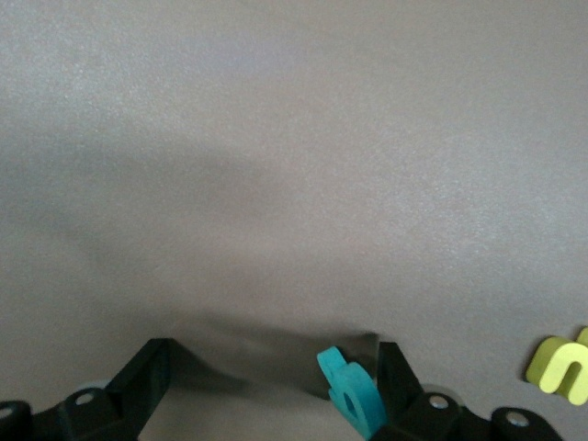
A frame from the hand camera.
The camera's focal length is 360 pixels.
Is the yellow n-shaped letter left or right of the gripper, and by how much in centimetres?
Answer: right 11.9 cm
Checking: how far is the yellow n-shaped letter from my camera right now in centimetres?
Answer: 14.7 cm
